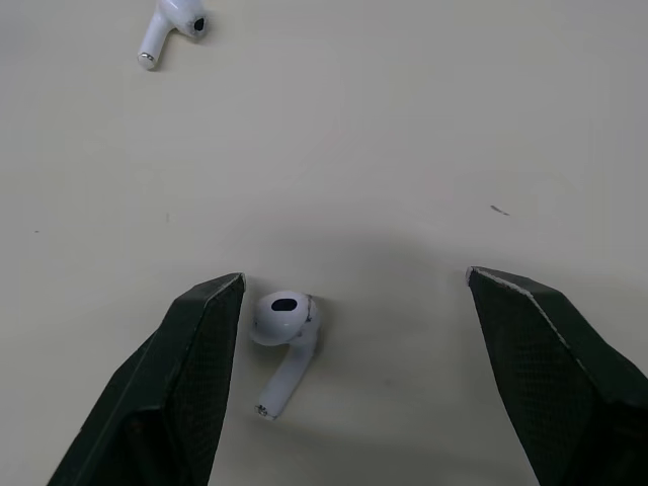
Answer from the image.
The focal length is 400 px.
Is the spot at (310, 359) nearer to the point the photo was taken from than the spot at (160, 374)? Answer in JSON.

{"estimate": false}

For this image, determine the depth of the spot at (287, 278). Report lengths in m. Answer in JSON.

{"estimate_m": 0.106}

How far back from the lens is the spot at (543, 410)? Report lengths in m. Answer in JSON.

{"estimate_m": 0.069}

